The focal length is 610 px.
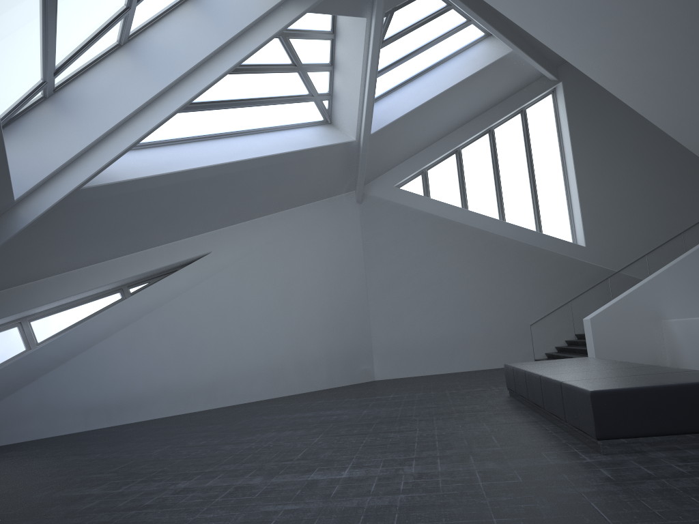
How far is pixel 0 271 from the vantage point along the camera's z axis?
10.7 meters

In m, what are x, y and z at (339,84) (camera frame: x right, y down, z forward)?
(-0.27, -4.87, 16.58)

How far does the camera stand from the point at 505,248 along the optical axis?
65.2 feet

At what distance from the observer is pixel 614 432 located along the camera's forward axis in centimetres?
537

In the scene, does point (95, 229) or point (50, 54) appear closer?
point (50, 54)

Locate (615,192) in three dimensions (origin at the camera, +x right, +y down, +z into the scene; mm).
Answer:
(9135, -2404, 20799)

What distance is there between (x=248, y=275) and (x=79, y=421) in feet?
17.5

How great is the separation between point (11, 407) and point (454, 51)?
51.0ft

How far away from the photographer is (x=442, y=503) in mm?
4304

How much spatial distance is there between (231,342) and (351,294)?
491 cm

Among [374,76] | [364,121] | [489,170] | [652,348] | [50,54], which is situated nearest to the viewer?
[50,54]

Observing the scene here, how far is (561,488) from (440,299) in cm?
1493

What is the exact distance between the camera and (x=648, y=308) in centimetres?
1331

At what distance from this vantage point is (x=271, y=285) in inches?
619

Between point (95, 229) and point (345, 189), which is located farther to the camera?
point (345, 189)

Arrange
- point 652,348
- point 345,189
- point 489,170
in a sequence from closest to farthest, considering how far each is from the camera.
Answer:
point 652,348 → point 345,189 → point 489,170

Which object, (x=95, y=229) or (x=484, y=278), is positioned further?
(x=484, y=278)

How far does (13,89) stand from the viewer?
9.12m

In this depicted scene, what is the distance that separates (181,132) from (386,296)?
27.4 feet

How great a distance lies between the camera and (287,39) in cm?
1433

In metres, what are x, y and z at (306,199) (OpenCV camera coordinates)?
(-1.22, -1.79, 17.32)

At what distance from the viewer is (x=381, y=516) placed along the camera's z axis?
13.5ft

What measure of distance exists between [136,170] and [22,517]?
27.2 feet
